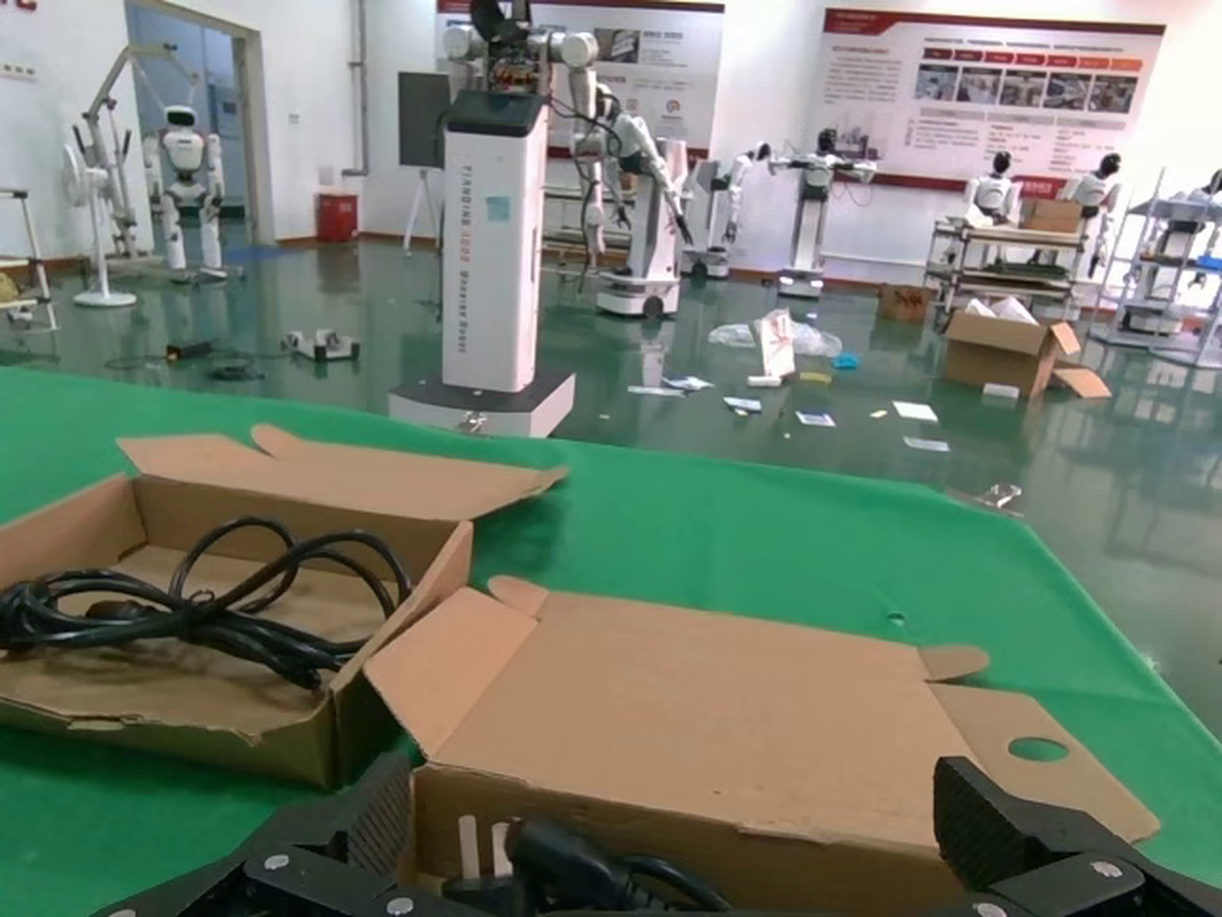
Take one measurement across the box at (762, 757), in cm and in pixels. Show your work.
True span ≈ 30.7 cm
Opposite edges: (400, 719), (1133, 797)
Span in the image = √((1133 − 400)² + (797 − 719)²) = 737 px
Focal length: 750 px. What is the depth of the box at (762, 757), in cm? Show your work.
Depth = focal length × true span ÷ span in the image = 750 × 30.7 ÷ 737 = 31.2 cm
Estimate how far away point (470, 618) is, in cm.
40.9
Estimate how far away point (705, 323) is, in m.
5.551
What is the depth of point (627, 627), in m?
0.452
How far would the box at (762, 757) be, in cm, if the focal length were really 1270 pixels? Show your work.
Depth = focal length × true span ÷ span in the image = 1270 × 30.7 ÷ 737 = 52.9 cm
